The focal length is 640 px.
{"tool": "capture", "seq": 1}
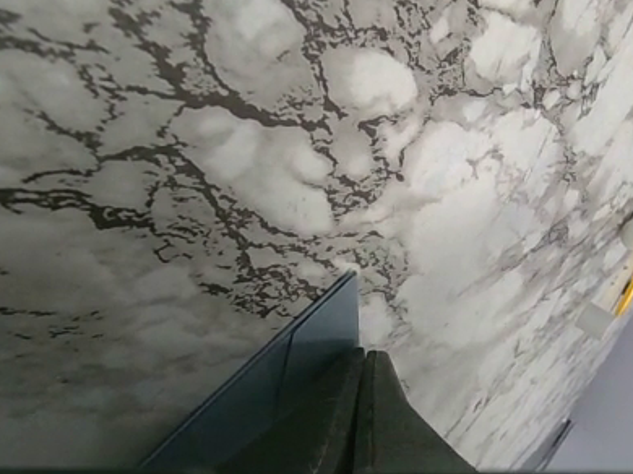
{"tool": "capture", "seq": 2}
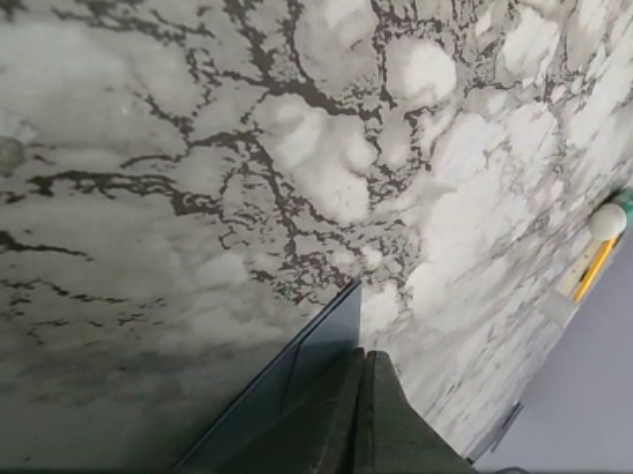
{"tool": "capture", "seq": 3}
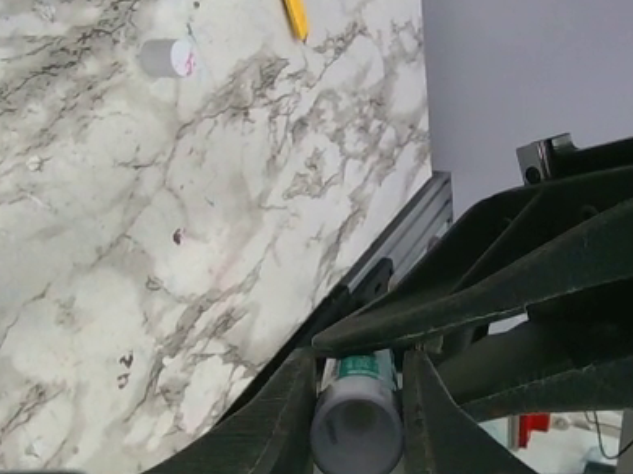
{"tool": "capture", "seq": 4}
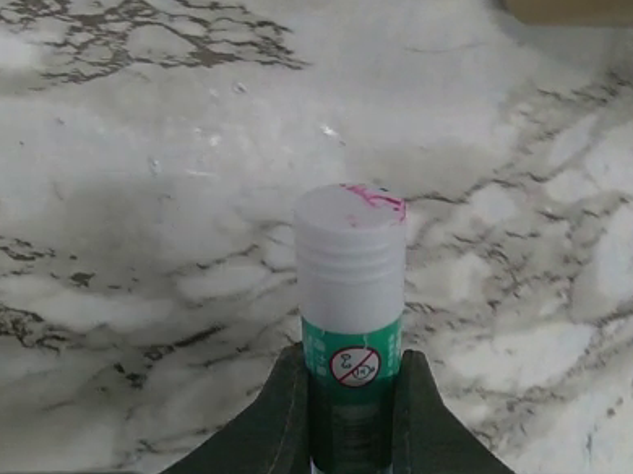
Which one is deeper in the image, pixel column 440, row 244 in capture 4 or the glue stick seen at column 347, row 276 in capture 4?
Pixel column 440, row 244 in capture 4.

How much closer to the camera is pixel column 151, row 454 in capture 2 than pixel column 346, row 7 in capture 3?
464 mm.

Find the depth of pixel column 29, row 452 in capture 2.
Roughly 77 mm.

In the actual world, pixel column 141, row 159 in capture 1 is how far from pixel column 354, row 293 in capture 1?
Roughly 67 mm.

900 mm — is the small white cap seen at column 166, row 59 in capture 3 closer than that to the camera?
Yes.

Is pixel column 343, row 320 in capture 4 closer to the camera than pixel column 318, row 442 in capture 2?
No.

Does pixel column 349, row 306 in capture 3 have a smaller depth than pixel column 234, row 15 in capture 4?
No.

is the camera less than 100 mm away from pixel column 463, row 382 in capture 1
No.

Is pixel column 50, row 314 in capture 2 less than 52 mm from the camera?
No.

